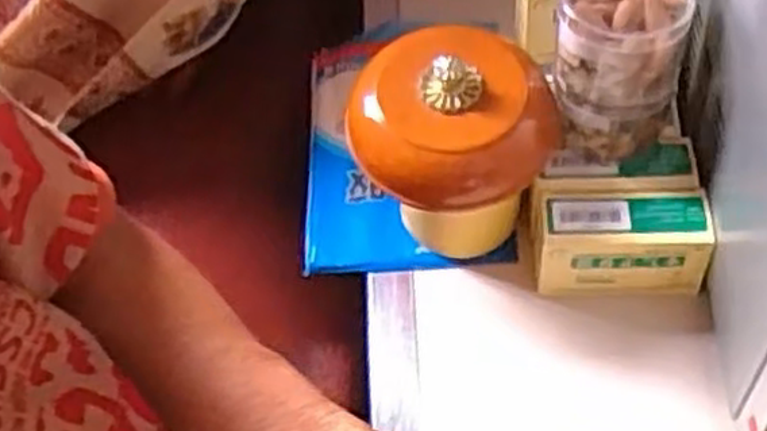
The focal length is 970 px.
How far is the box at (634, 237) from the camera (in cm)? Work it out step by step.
Edges: (532, 246), (715, 243)
Real size ≈ 11.6 cm
Apparent size = √((715 − 532)² + (246 − 243)²) = 183 px
Distance from the camera = focal length × real size ÷ apparent size = 970 × 11.6 ÷ 183 = 61.5 cm
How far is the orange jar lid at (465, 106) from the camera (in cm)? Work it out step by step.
Edges: (344, 117), (560, 117)
Real size ≈ 13.0 cm
Apparent size = 560 − 344 = 216 px
Distance from the camera = focal length × real size ÷ apparent size = 970 × 13.0 ÷ 216 = 58.4 cm
